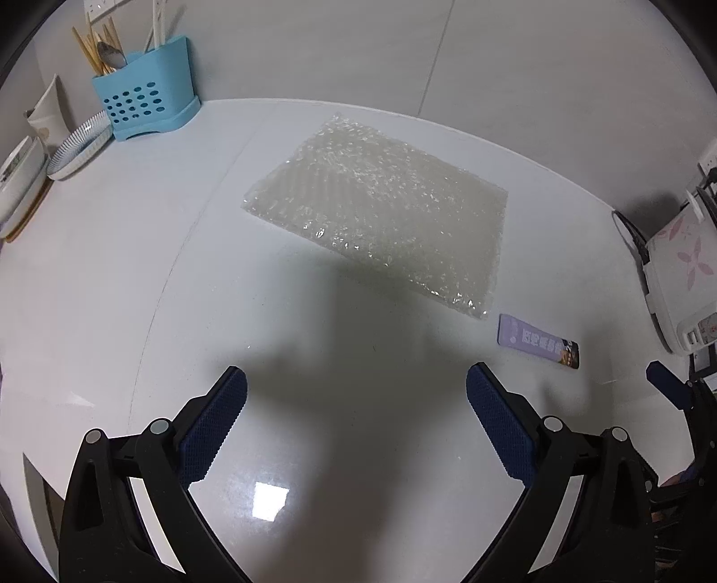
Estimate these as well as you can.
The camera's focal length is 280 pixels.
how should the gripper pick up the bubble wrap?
pinch an edge gently and lift slowly
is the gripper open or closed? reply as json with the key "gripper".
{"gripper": "open"}
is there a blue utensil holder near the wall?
yes, a blue holder with utensils in it stands by the wall.
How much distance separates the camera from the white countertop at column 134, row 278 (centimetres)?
18.5 cm
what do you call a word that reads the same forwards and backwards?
a palindrome
